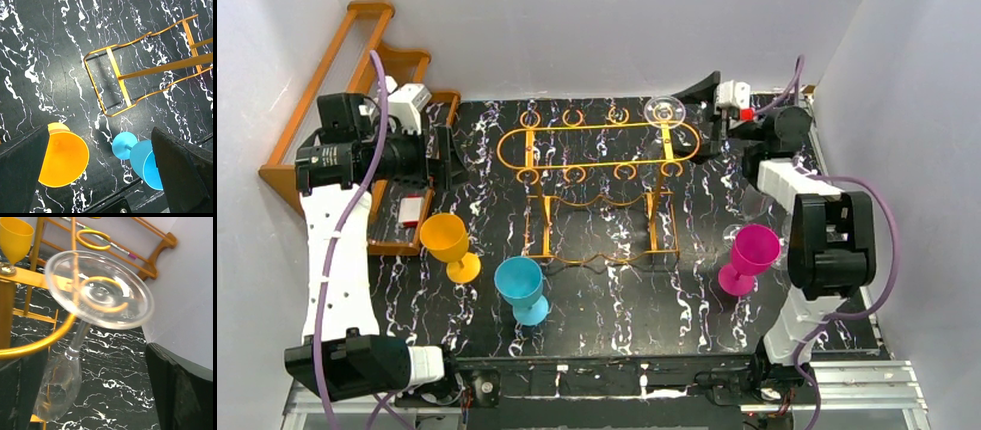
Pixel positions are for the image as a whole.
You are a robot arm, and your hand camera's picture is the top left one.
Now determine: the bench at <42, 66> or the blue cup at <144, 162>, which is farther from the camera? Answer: The bench sits farther back.
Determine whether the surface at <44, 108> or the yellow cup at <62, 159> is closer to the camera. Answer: That would be the yellow cup at <62, 159>.
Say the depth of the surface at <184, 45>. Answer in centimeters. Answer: Roughly 52.0 centimeters.
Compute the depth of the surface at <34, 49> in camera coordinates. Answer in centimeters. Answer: Somewhere near 38.9 centimeters.
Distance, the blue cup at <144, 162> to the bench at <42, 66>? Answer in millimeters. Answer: About 298 millimeters apart.
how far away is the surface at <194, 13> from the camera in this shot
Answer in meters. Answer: Roughly 0.531 meters.
